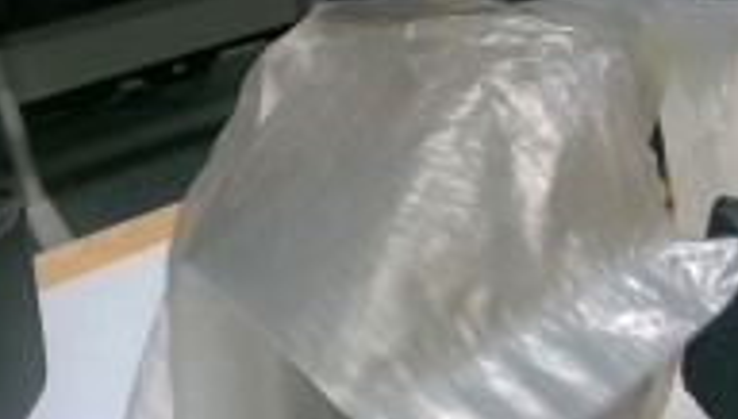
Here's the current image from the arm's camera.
How far into the scene is pixel (x=147, y=178), counting from the camera? Use a full sentence.

The distance between the lens and pixel (x=147, y=178) is 1.95 m.

What's the spatial distance between pixel (x=147, y=178) and pixel (x=40, y=109)? Use a full sentence.

The straight-line distance between pixel (x=147, y=178) and pixel (x=40, y=109) is 0.43 m.

For my depth test, please say which of pixel (x=13, y=78) and pixel (x=40, y=109) is the farther object. Use a full sentence.

Between pixel (x=40, y=109) and pixel (x=13, y=78), the one that lies farther from the camera is pixel (x=40, y=109).

For this image, determine the depth of pixel (x=78, y=213). Use a full sentence.

Judging by eye, pixel (x=78, y=213) is 1.82 m from the camera.

